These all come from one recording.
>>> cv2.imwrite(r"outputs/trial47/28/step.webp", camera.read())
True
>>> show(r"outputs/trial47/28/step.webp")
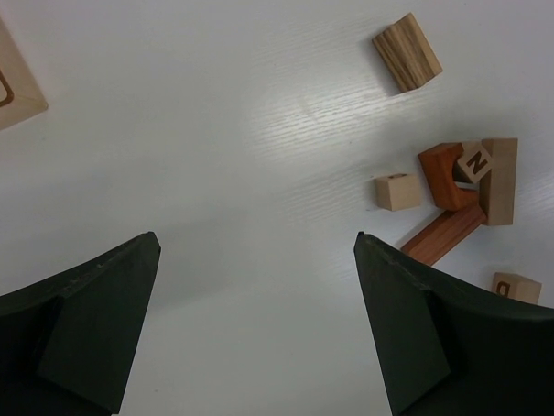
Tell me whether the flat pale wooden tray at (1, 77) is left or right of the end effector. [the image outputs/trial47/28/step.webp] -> left
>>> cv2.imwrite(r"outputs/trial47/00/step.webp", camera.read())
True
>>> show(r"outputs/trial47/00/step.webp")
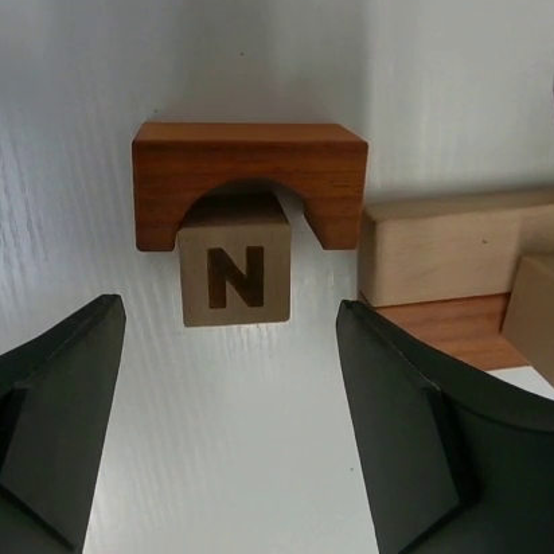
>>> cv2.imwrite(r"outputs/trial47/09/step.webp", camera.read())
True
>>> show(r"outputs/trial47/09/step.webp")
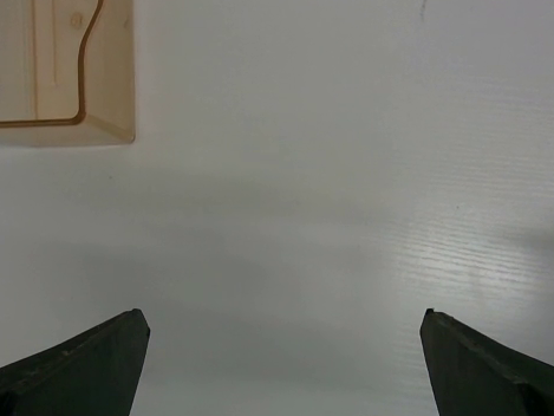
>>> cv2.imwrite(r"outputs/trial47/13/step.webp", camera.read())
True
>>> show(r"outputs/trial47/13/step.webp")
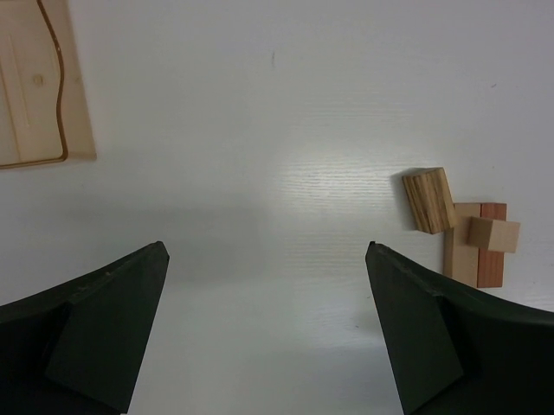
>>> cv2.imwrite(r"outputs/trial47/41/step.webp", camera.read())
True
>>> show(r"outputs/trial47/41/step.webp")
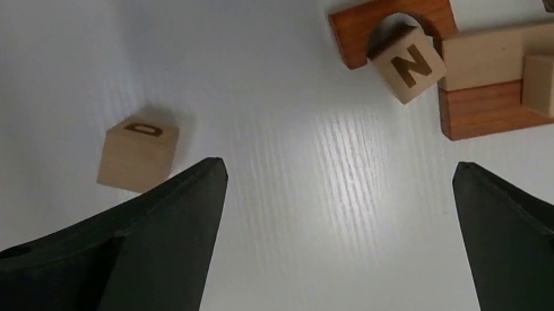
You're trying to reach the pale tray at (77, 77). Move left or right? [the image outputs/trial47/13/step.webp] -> left
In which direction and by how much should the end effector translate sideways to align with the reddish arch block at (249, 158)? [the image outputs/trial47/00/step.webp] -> right by 0.6 centimeters
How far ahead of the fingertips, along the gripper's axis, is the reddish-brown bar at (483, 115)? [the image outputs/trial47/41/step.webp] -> 8.4 centimeters
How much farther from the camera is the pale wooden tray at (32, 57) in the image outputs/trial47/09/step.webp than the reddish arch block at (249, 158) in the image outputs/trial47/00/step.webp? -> 15.4 centimeters
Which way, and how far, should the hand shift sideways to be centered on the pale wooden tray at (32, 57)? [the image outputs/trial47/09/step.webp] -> left by 16.0 centimeters
